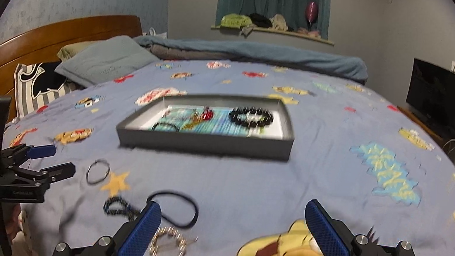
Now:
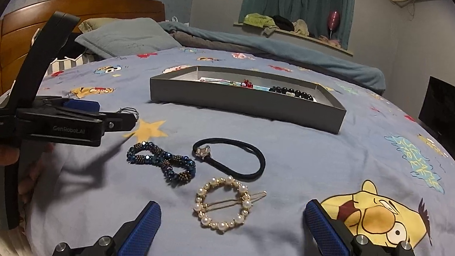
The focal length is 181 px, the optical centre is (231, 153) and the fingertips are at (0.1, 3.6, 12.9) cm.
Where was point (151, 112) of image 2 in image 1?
[119, 163]
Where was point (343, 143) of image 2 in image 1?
[286, 178]
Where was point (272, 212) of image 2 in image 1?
[201, 254]
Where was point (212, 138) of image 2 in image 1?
[162, 191]
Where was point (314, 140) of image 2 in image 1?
[255, 180]
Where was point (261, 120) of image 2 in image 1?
[211, 162]
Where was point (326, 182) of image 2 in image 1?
[254, 226]
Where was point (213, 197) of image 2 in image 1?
[161, 241]
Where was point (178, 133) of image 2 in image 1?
[139, 185]
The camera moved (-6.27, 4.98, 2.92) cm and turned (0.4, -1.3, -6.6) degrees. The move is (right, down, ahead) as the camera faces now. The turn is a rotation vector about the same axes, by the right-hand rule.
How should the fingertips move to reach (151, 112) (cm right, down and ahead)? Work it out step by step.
Same point in image 1: (119, 163)
Lens distortion: noticeable, but triangulation still works here
Without the rotation = (119, 163) rotated by (-0.4, 1.3, 6.6) degrees = (124, 152)
Parallax in y = 152 - 112 = 40 px
Pixels from centre = 152 - 153 = -1 px
Depth = (focal length * move down - pixels from centre * move ahead) / parallax = (181 * 4.98 - (-1) * 2.92) / 40 = (901.38 - (-2.92)) / 40 = 904.3 / 40 = 22.6 cm
Right of the camera ~ -11.0 cm
Down from the camera ~ -5.5 cm
Offset = (right, down, depth) - fingertips = (-11.0, -5.5, 22.6) - (0.1, 3.6, 12.9) = (-11.1, -9.1, 9.7) cm
If I closed now, would that point be between the fingertips? no
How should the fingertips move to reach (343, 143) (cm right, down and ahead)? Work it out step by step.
Same point in image 1: (286, 178)
Lens distortion: too large to triangulate
Depth by eye ~ 18.4 cm
Right of the camera ~ 13.3 cm
Down from the camera ~ -1.1 cm
Offset = (right, down, depth) - fingertips = (13.3, -1.1, 18.4) - (0.1, 3.6, 12.9) = (13.2, -4.7, 5.5) cm
If I closed now, would that point be between the fingertips? no
